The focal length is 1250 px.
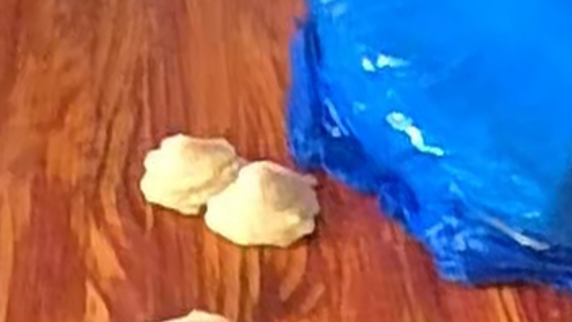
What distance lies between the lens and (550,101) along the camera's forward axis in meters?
0.897

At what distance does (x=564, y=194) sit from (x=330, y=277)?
17.5 cm

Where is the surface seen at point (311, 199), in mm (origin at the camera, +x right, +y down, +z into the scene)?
(19, 28, 931)

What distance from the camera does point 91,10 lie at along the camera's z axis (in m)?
1.259

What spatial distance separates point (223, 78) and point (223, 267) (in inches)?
10.06

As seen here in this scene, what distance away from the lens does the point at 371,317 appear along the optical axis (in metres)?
0.854

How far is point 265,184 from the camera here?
93.3cm

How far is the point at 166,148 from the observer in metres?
0.981

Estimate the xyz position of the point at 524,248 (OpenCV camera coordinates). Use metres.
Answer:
(0.162, 0.059, 0.852)

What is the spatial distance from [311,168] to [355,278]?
13.1 cm

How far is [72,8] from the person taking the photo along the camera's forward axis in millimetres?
1282

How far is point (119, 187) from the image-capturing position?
1002mm

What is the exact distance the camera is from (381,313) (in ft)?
2.816

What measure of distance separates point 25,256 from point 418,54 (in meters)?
0.336

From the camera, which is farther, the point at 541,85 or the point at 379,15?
the point at 379,15

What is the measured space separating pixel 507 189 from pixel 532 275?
0.067 m

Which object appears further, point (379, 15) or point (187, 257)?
point (379, 15)

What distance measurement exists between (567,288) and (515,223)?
0.218 feet

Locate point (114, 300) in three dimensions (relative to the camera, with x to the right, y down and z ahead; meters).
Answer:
(-0.120, 0.097, 0.886)

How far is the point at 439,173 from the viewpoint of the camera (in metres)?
0.892

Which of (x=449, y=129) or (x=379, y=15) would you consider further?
(x=379, y=15)
